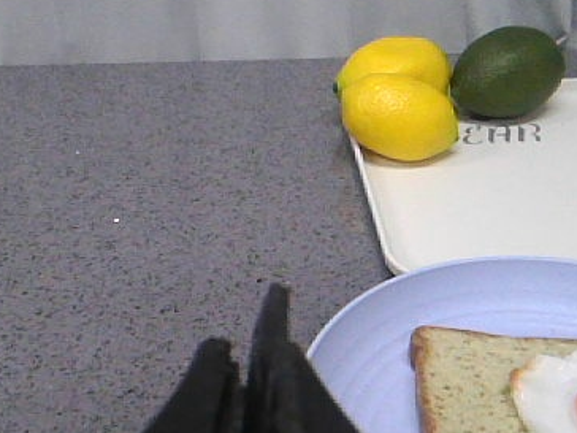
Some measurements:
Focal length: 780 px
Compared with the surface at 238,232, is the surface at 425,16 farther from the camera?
yes
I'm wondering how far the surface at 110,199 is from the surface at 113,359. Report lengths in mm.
156 millimeters
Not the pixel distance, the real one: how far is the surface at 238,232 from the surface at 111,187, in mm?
103 millimeters
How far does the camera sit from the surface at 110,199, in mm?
503 millimeters
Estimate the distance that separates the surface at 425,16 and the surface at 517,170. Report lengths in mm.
243 millimeters
